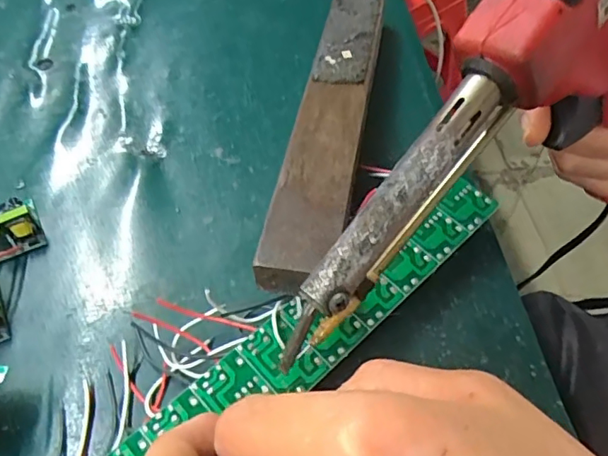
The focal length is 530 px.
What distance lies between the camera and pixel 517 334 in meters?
0.196

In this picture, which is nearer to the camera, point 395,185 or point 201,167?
point 395,185

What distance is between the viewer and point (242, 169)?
24.4 centimetres

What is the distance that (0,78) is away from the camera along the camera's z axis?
0.287 m

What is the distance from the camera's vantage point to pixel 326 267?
0.156 meters

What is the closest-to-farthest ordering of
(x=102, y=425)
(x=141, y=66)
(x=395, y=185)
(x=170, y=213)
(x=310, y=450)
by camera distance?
(x=310, y=450), (x=395, y=185), (x=102, y=425), (x=170, y=213), (x=141, y=66)

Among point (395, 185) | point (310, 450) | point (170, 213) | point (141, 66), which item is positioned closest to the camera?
point (310, 450)

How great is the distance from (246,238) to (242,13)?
0.518ft

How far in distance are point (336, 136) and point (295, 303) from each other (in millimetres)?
73

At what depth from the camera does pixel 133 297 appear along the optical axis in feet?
0.678

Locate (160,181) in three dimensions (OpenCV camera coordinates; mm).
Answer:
(-64, -21, 240)

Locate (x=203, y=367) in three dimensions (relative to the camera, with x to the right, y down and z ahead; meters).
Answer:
(-0.035, 0.048, 0.183)

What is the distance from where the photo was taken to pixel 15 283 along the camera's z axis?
215 millimetres

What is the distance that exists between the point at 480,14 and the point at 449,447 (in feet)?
0.401

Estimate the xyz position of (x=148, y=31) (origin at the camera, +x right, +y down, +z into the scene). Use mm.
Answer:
(-88, -111, 305)

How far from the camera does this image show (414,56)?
11.11 inches

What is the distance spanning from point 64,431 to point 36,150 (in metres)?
0.136

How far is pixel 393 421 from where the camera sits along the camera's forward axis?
104mm

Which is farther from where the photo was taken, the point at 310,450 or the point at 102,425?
the point at 102,425

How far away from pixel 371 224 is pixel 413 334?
0.206 feet

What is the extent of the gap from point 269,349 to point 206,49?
0.593ft

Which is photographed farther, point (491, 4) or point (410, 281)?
point (410, 281)

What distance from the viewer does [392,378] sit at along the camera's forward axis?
145 mm
